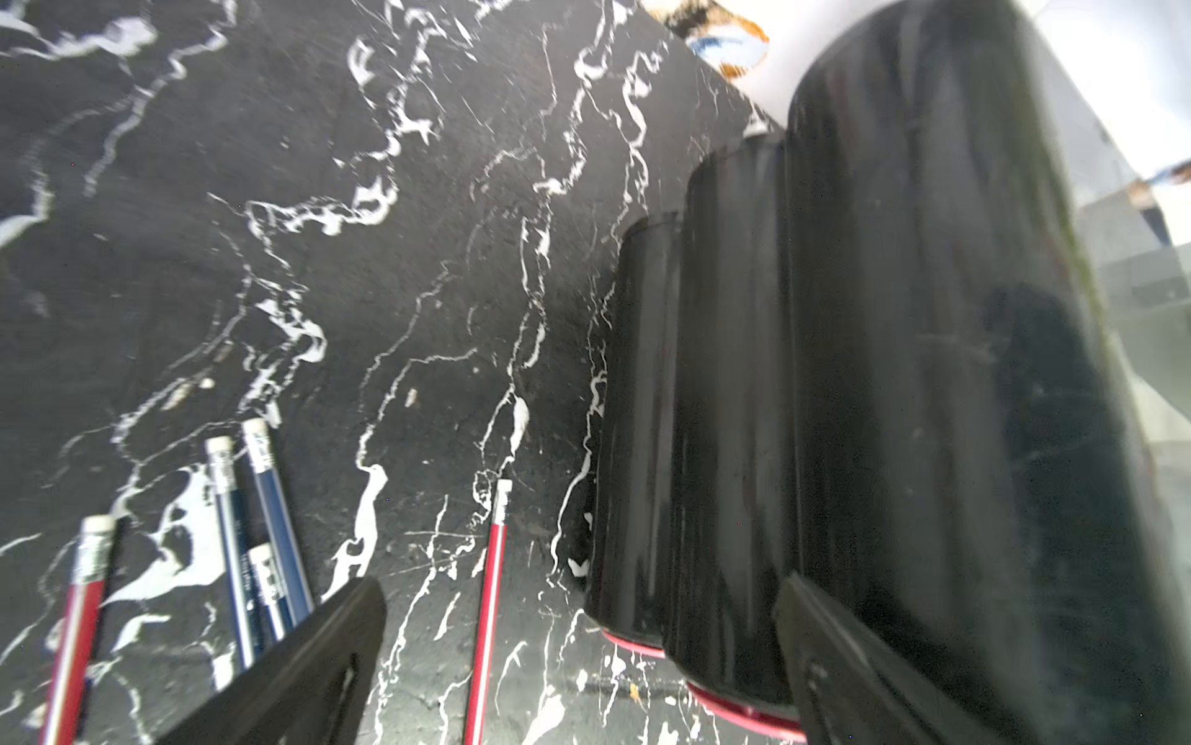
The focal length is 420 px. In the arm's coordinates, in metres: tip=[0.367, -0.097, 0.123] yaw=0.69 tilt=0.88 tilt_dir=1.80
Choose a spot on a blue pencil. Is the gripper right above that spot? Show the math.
Blue pencil: pixel (299, 601)
Where the gripper would land: (464, 549)
Gap right in the image ~ -0.060 m
Gap up in the image ~ -0.014 m
Image right, in the arm's axes = (cos(yaw), sin(yaw)) = (cos(0.69), sin(0.69)) = (0.771, 0.637)
Image up, in the arm's axes = (-sin(yaw), cos(yaw)) = (-0.637, 0.771)
Move = gap right * image right + gap up * image up = -0.060 * (0.771, 0.637) + (-0.014) * (-0.637, 0.771) = (-0.037, -0.049) m
Target = tip + move = (0.367, -0.097) + (-0.037, -0.049) = (0.330, -0.146) m
Distance to move = sqrt((-0.037)**2 + (-0.049)**2) = 0.061 m
Lined up (within 0.02 m)? 0.061 >= 0.02, so no
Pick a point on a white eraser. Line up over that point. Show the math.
White eraser: pixel (101, 523)
Where the gripper would land: (464, 549)
Gap right in the image ~ -0.120 m
Gap up in the image ~ 0.013 m
Image right, in the arm's axes = (cos(yaw), sin(yaw)) = (cos(0.69), sin(0.69)) = (0.771, 0.637)
Image up, in the arm's axes = (-sin(yaw), cos(yaw)) = (-0.637, 0.771)
Move = gap right * image right + gap up * image up = -0.120 * (0.771, 0.637) + 0.013 * (-0.637, 0.771) = (-0.101, -0.066) m
Target = tip + move = (0.367, -0.097) + (-0.101, -0.066) = (0.266, -0.163) m
Distance to move = sqrt((-0.101)**2 + (-0.066)**2) = 0.121 m
Lined up to begin with (within 0.02 m)? 0.121 >= 0.02, so no
